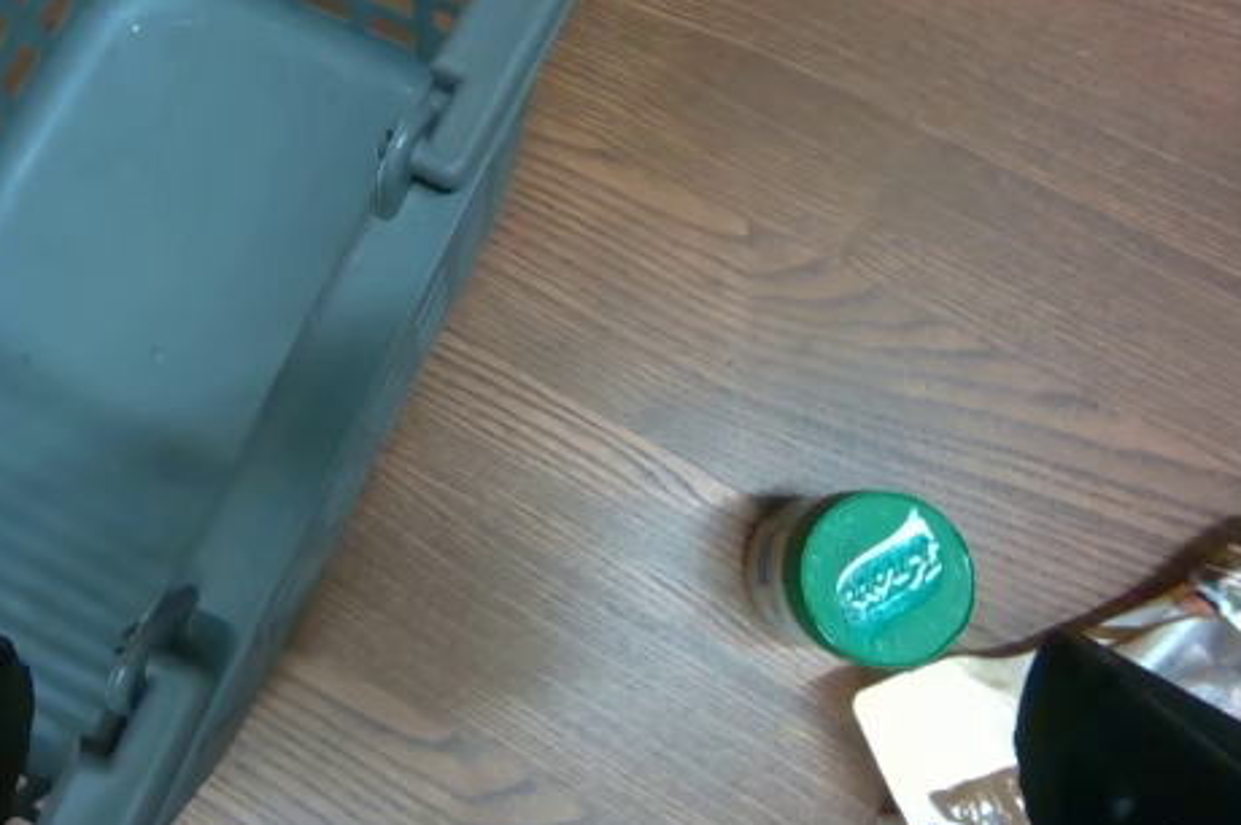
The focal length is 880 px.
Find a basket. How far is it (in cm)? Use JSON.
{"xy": [76, 141], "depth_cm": 44.2}
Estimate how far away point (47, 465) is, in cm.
41.2
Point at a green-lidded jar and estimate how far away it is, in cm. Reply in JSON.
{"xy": [856, 554], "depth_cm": 32.6}
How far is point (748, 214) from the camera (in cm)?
44.1
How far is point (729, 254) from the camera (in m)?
0.437
